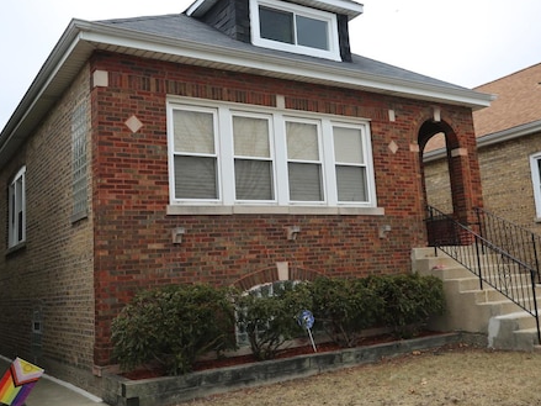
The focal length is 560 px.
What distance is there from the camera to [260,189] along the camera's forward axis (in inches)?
357

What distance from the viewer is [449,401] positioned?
5745mm

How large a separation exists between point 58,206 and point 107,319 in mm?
2925

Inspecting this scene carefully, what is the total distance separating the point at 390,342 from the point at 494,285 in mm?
2293

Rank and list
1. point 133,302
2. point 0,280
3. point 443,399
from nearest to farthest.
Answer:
point 443,399 < point 133,302 < point 0,280

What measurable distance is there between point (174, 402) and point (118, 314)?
1445 millimetres

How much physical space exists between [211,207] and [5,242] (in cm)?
763

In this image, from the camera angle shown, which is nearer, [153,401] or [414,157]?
[153,401]

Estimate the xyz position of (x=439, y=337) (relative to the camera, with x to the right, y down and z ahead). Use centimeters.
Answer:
(276, 220, 920)

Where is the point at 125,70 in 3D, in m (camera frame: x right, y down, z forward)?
(-2.06, -1.87, 8.05)

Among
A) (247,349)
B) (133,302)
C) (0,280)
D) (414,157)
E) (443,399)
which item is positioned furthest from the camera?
(0,280)

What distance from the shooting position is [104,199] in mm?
7599

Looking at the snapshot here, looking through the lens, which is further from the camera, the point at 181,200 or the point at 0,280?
the point at 0,280

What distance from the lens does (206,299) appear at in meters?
7.22

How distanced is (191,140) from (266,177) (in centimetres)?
139

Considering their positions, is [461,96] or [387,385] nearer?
[387,385]

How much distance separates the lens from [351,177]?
10125mm

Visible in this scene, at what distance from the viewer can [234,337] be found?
7849 millimetres

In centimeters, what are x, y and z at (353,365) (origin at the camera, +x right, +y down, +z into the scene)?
(118, 233, 811)

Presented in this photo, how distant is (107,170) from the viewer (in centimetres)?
767

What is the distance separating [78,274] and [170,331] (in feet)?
7.08

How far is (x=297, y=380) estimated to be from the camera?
7483 mm

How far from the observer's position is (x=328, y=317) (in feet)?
28.2
